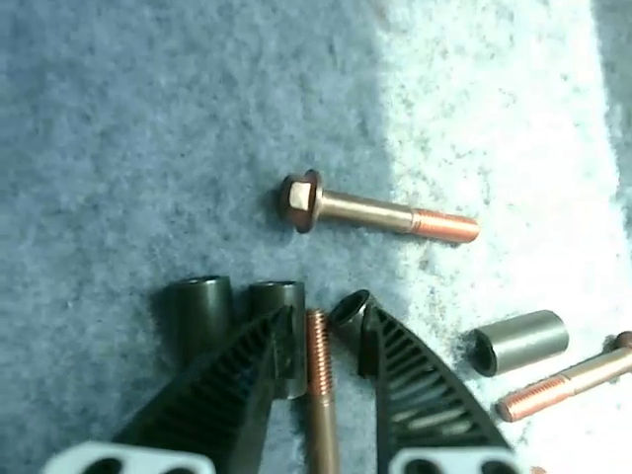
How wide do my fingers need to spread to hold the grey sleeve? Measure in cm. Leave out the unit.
1.7
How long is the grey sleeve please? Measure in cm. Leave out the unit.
3.6
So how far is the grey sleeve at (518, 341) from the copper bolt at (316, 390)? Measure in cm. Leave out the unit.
7.4
